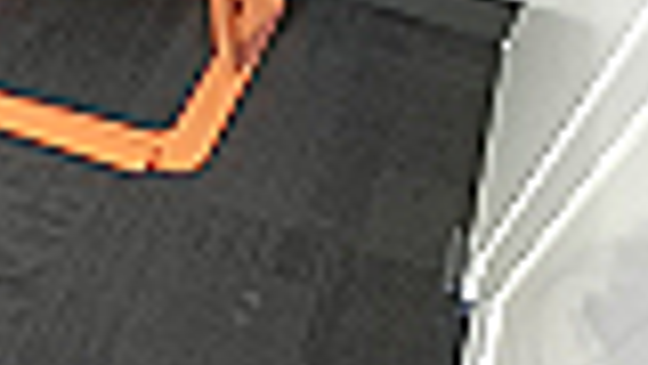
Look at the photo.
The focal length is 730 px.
A string stretched from the spot at pixel (417,141) to the spot at pixel (174,287) would measure 43.0 cm.
Along the camera's viewing axis, the spot at pixel (93,20) is 120.1 cm out.
Measured from the camera, the spot at pixel (417,141) is 113.4 cm away.
Measured from the camera, the farther of the spot at pixel (52,44) and the spot at pixel (295,279) is the spot at pixel (52,44).
